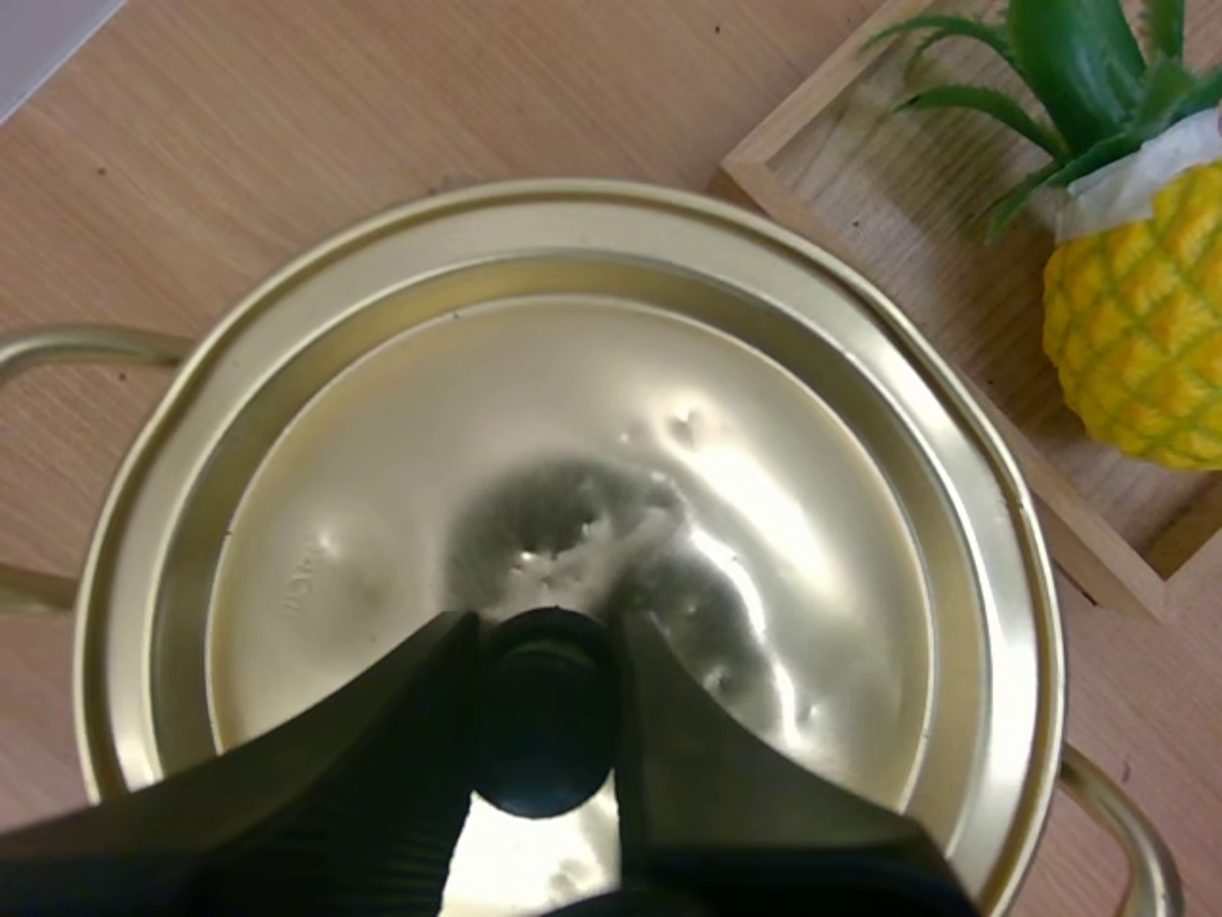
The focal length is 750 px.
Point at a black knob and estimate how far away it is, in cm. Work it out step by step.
Position in the image: (545, 719)
Edge pixels: (546, 608), (546, 816)
Apparent size = 816 − 608 = 208 px
Physical size ≈ 3.2 cm
Depth = focal length × physical size ÷ apparent size = 750 × 3.2 ÷ 208 = 11.5 cm
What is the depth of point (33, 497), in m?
0.201
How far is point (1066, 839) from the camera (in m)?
0.208
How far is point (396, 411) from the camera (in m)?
0.136
